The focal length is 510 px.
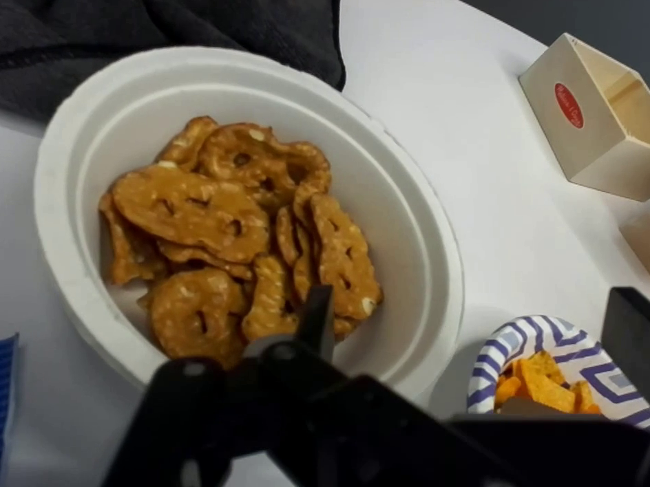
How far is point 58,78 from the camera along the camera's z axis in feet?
0.682

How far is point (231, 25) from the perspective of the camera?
273mm

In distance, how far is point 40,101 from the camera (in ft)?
0.682

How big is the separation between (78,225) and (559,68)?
451 millimetres

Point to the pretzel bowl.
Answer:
(381,203)

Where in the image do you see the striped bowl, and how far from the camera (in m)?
[571,347], 0.267 m

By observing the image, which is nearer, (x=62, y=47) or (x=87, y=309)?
(x=87, y=309)

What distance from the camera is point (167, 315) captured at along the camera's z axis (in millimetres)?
170

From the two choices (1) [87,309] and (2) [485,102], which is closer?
(1) [87,309]

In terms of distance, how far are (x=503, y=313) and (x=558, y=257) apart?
9.6 cm

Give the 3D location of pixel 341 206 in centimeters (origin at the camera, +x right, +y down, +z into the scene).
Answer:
(0.8, -1.8, 24.3)

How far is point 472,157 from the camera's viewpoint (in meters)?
0.379

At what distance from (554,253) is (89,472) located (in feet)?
1.057

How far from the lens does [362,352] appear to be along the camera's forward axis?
8.07 inches

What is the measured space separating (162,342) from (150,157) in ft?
0.257

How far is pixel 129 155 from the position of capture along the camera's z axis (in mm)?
194

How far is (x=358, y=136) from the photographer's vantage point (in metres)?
0.239

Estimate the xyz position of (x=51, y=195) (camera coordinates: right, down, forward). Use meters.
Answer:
(-0.073, -0.013, 0.144)

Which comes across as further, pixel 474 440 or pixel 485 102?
pixel 485 102
